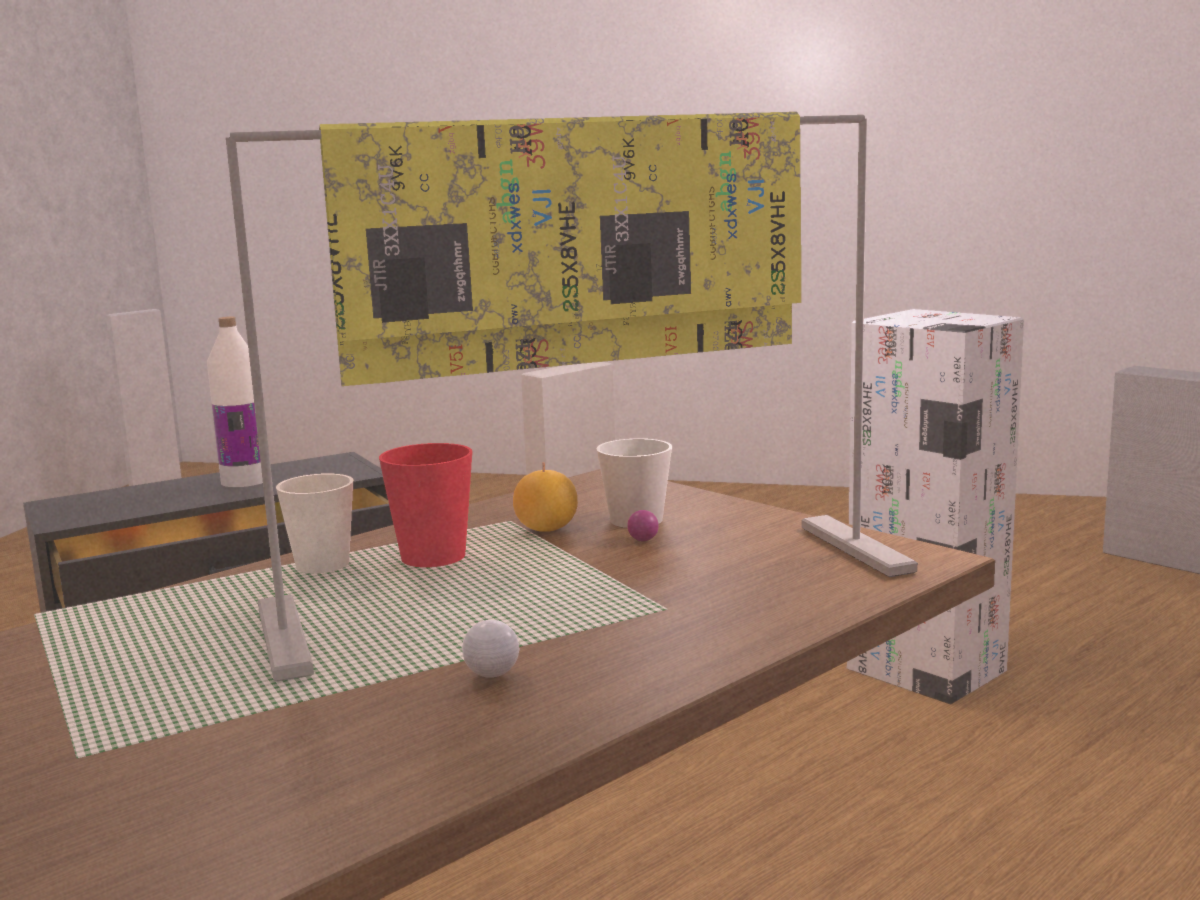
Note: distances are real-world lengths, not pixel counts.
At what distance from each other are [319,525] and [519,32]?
355.3cm

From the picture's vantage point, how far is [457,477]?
112.6cm

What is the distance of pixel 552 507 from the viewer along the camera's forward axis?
1.21 meters

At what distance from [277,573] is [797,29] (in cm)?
356.8

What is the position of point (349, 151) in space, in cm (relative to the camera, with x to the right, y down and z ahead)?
(-19.1, -22.7, 90.6)

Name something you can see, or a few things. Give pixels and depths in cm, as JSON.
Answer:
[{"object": "ball", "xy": [490, 648], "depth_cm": 87.4}]

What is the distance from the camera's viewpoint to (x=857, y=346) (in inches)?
43.19

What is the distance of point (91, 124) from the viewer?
4529 mm

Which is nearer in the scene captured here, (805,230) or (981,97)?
(981,97)

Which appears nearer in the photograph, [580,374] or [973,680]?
[973,680]

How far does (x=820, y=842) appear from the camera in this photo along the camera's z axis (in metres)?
2.15

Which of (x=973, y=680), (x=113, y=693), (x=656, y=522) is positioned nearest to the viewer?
(x=113, y=693)

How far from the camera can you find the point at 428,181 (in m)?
0.93

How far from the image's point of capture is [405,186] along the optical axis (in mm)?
925

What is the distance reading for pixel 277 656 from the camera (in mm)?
918

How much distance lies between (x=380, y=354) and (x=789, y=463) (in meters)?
3.57

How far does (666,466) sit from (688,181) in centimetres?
33.7

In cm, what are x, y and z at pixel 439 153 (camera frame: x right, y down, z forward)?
(-12.5, -23.1, 92.9)
